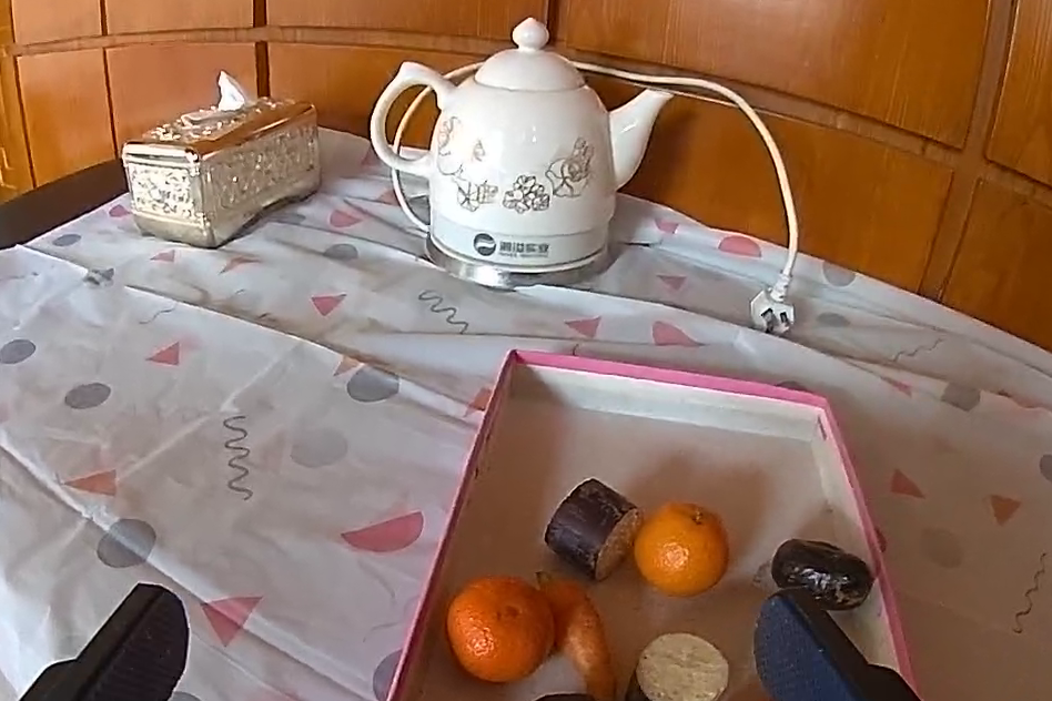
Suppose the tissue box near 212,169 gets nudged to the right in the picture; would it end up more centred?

Yes.

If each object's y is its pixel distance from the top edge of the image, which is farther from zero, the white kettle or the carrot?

The carrot.

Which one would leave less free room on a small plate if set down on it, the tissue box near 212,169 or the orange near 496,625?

The tissue box.

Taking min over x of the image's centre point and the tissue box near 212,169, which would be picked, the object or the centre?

The object.

